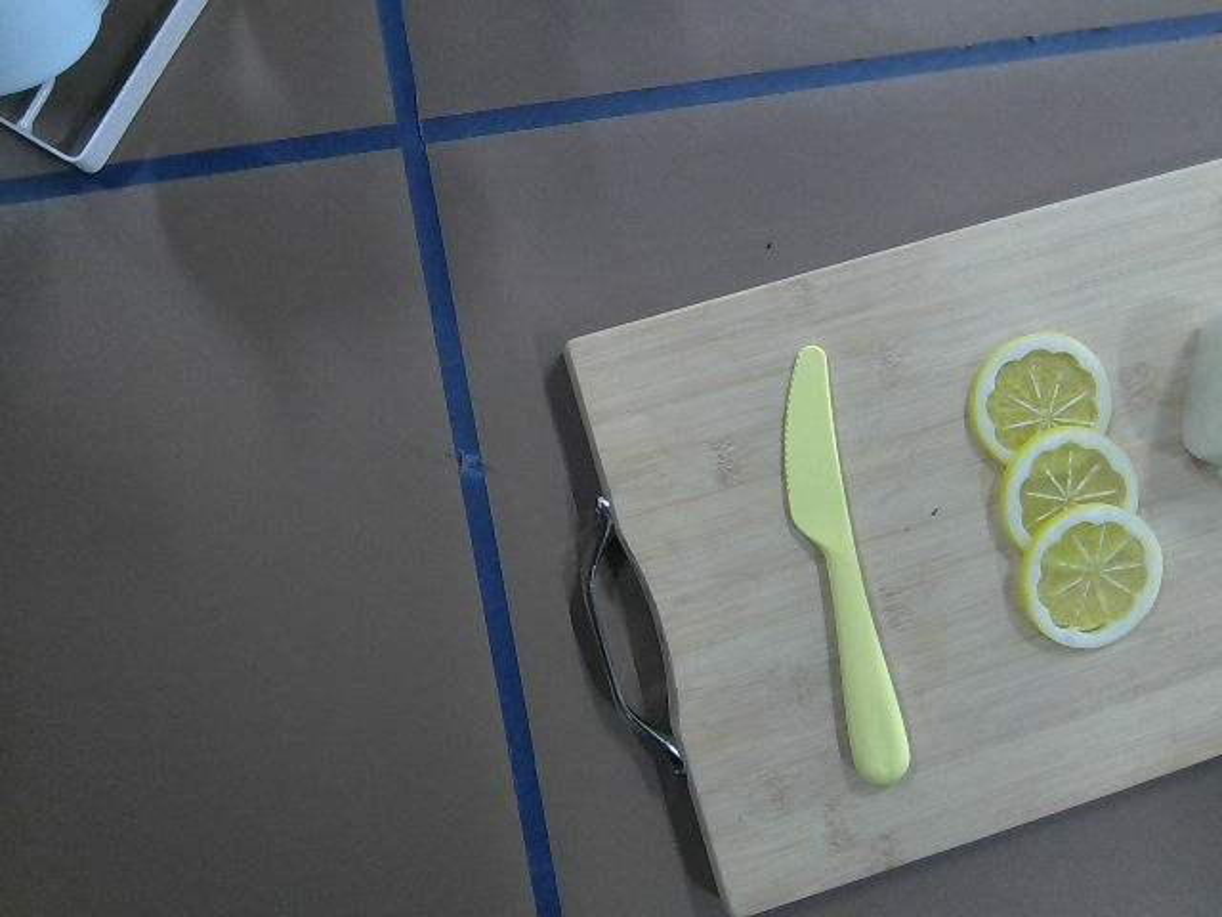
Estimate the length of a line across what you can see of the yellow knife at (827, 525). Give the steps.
Actual size ≈ 16.8 cm
Endpoints: (794, 370), (882, 783)
Size in pixels = √((882 - 794)² + (783 - 370)²) = 422 px
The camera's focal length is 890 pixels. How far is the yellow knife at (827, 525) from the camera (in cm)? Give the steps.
Depth = focal length · actual size / size in pixels = 890 · 16.8 / 422 = 35.4 cm
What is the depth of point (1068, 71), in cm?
38.3
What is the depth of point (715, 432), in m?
0.353
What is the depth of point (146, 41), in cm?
34.6
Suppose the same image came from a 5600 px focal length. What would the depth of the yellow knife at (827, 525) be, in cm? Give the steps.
Depth = focal length · actual size / size in pixels = 5600 · 16.8 / 422 = 222.9 cm
